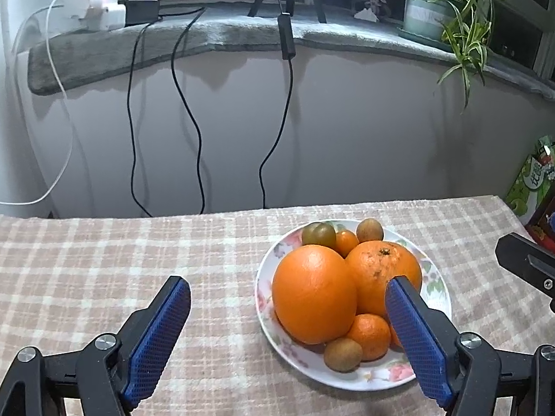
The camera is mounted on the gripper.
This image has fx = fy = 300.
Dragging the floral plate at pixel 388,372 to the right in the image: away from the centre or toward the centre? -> Away from the centre
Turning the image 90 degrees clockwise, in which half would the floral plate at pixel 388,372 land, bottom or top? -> Bottom
